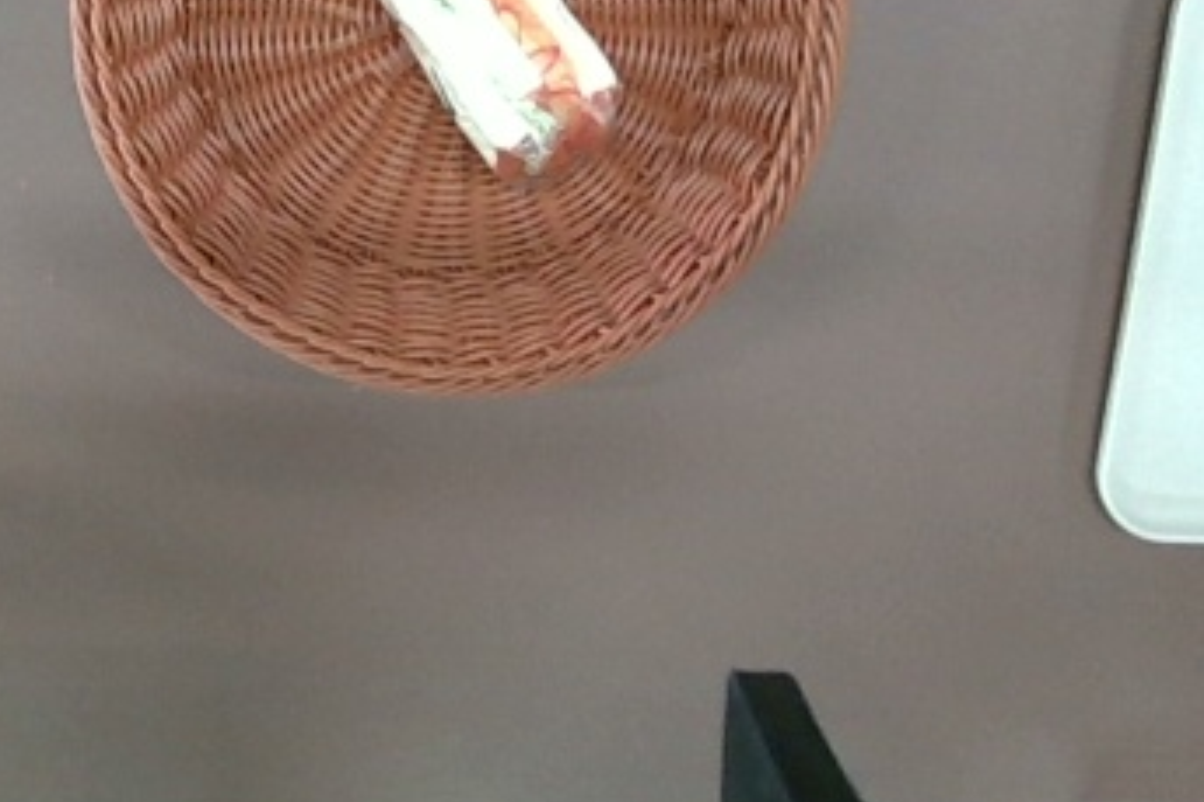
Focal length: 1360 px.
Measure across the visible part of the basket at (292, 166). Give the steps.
True span ≈ 29.2 cm
Edge pixels: (71, 0), (845, 0)
Apparent span = 845 - 71 = 774 px
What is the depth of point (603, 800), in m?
0.654
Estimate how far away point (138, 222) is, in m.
0.537
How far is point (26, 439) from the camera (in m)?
0.615
